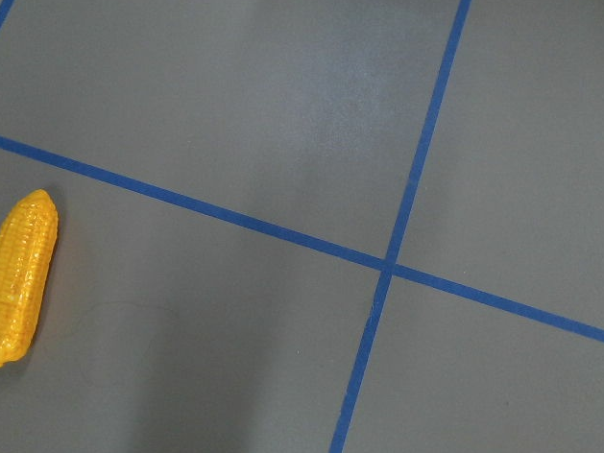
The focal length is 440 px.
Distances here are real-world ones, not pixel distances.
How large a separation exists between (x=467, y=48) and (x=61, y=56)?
37.1 centimetres

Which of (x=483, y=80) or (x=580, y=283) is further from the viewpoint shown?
(x=483, y=80)

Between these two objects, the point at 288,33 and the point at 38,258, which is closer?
the point at 38,258

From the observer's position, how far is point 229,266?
14.68 inches

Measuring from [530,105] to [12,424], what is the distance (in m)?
0.518

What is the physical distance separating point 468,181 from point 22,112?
0.396m

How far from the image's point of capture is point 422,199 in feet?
1.284

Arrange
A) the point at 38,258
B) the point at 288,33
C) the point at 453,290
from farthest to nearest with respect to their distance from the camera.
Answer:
the point at 288,33 → the point at 453,290 → the point at 38,258

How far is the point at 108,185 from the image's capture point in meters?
0.378

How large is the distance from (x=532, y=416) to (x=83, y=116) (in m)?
0.460

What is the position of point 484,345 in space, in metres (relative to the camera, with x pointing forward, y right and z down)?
(0.374, 0.154, 0.101)

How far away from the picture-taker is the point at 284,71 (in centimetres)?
40.3

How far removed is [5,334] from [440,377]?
1.100 ft

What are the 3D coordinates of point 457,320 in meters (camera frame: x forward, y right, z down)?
(0.377, 0.132, 0.080)

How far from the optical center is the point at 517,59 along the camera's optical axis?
0.418 m

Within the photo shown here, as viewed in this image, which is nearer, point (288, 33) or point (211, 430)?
point (211, 430)

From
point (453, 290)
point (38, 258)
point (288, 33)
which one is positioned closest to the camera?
point (38, 258)

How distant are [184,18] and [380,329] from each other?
1.079ft

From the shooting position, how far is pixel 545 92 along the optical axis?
41.4 cm

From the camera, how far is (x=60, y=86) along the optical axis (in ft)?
1.276

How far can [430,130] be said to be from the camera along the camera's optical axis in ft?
1.318

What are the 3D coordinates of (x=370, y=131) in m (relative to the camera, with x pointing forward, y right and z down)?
(0.398, 0.061, -0.085)

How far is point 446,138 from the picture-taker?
1.317 ft
